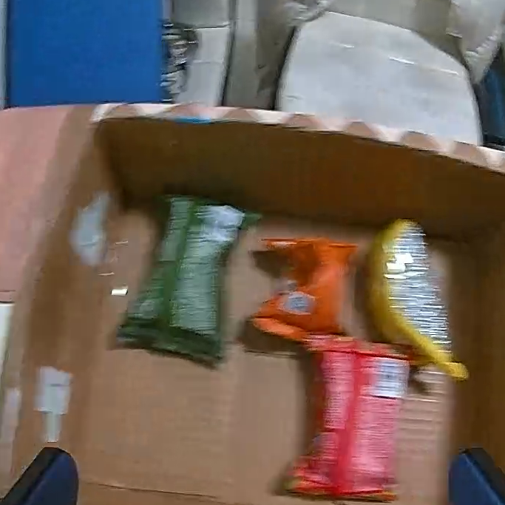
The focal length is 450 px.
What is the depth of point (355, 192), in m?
0.341
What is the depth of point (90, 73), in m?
0.686
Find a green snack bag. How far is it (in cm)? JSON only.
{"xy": [174, 314], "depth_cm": 32.1}
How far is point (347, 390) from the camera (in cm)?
31.4
